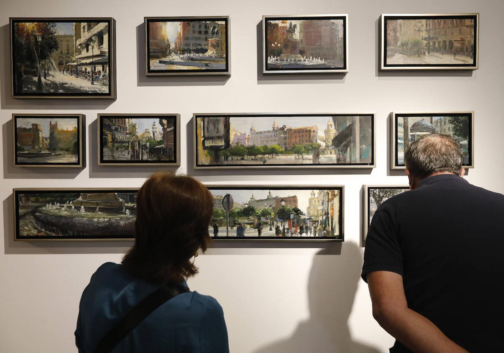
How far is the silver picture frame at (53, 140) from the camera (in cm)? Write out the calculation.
Edge pixels: (13, 140), (85, 140)
Real size ≈ 36.6 cm
Size in pixels = 85 − 13 = 72 px
Focal length ≈ 340 px
Distance from the camera = focal length × real size / size in pixels = 340 × 36.6 / 72 = 172.8 cm
